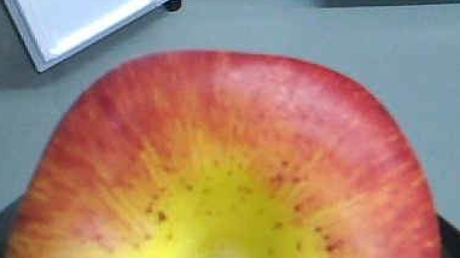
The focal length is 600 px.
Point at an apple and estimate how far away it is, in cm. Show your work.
Location: (226, 229)
Endpoints: (17, 221), (437, 221)
Apparent size = 437 - 17 = 420 px
True size ~ 6.2 cm
Distance from the camera = focal length * true size / apparent size = 600 * 6.2 / 420 = 8.9 cm
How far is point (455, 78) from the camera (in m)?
1.39
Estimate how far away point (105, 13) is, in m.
1.40
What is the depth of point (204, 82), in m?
0.09
